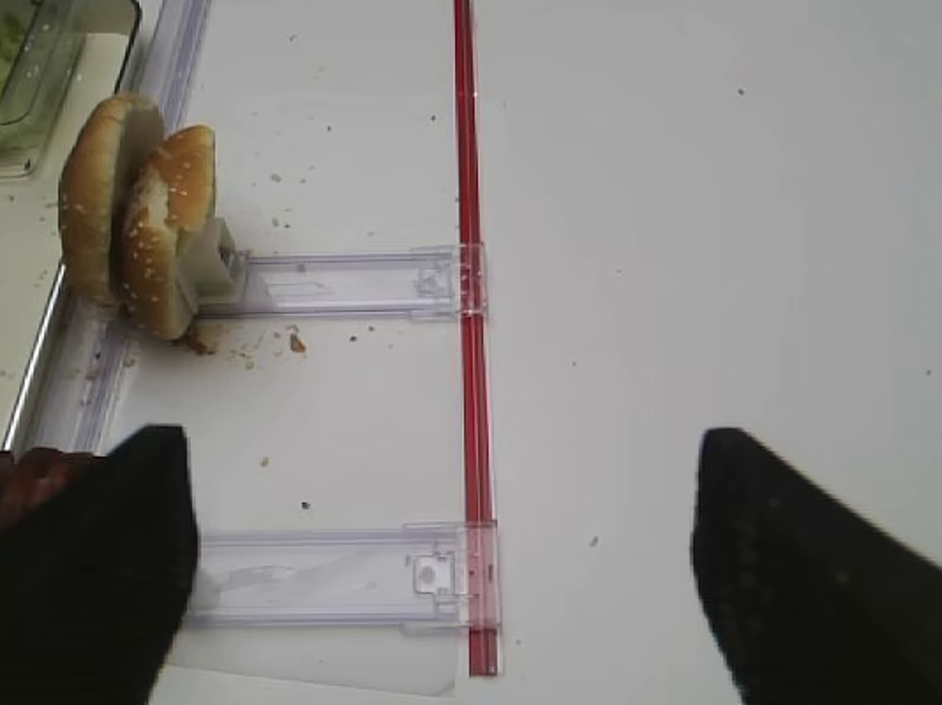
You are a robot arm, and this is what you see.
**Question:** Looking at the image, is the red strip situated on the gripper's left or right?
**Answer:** I'm going with right.

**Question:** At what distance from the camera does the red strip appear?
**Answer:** That's 35.9 cm.

